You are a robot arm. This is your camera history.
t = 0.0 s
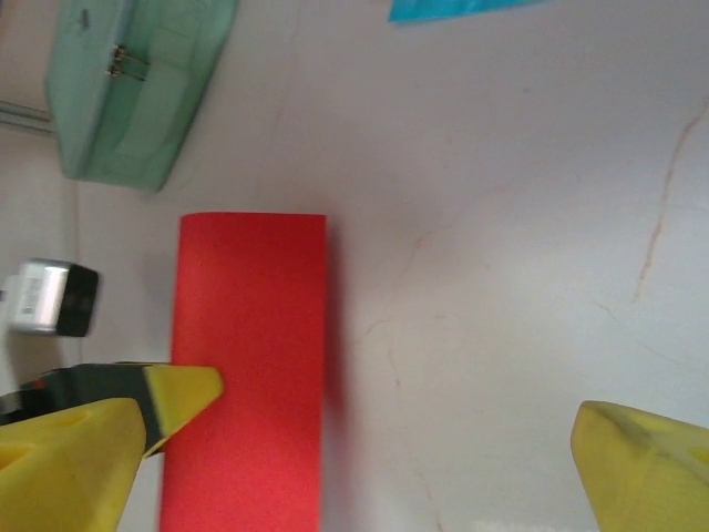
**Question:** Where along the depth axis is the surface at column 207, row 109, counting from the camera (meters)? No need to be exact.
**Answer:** 0.41 meters

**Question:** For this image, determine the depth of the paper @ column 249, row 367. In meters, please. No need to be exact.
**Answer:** 0.24 meters

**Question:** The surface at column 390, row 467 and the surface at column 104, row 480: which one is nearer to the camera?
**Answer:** The surface at column 104, row 480

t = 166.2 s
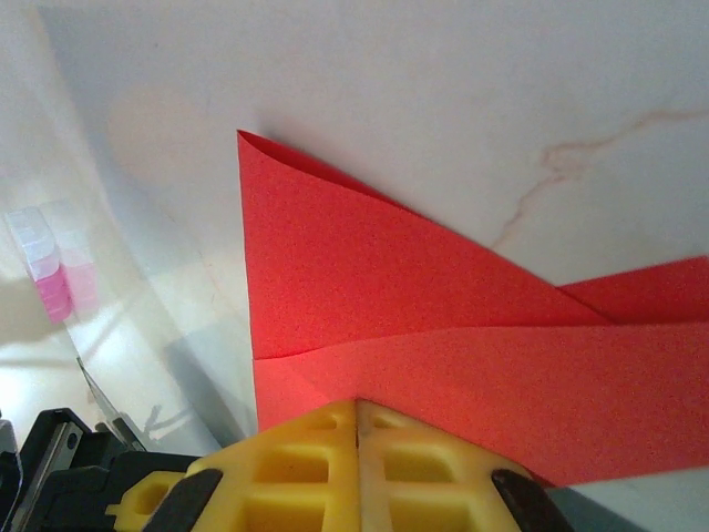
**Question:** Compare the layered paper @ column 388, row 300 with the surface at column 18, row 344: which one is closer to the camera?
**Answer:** The layered paper @ column 388, row 300

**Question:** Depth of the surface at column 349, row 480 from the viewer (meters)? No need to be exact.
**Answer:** 0.06 meters

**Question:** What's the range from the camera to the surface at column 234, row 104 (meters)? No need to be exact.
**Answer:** 0.09 meters

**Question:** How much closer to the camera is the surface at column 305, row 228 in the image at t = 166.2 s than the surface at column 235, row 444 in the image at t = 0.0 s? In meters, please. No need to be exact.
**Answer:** 0.15 meters

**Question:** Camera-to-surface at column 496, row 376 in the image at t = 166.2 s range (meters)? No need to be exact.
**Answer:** 0.06 meters

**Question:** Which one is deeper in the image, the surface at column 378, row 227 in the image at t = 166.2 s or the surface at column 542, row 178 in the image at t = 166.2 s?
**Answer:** The surface at column 378, row 227 in the image at t = 166.2 s

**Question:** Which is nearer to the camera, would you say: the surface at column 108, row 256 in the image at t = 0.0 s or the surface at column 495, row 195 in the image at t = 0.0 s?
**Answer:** The surface at column 495, row 195 in the image at t = 0.0 s

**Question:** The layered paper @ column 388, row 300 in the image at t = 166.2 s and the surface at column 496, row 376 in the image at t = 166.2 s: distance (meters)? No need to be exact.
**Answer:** 0.02 meters

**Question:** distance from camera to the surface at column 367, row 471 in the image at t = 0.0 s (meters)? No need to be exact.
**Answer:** 0.25 meters

